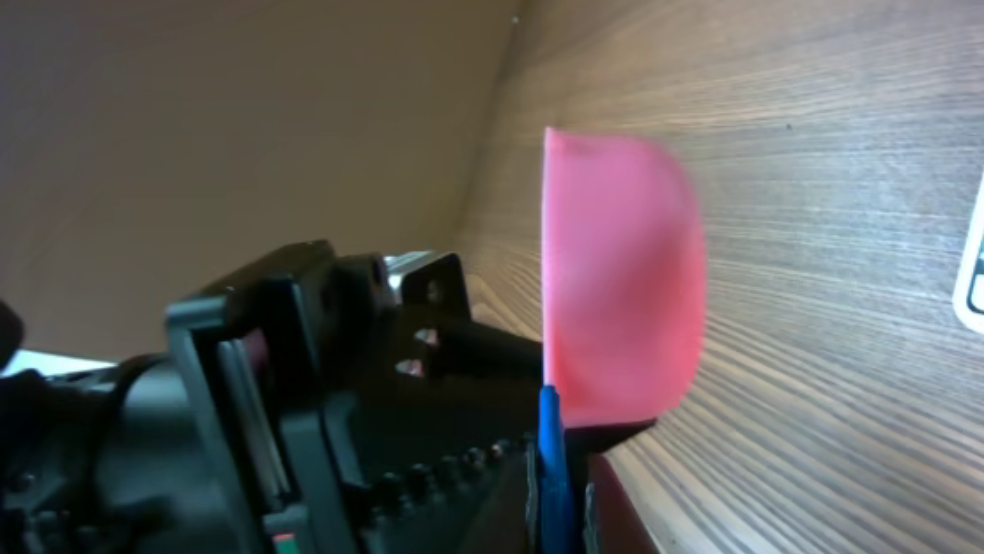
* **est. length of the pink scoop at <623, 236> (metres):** 0.065
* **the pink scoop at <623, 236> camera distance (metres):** 0.122
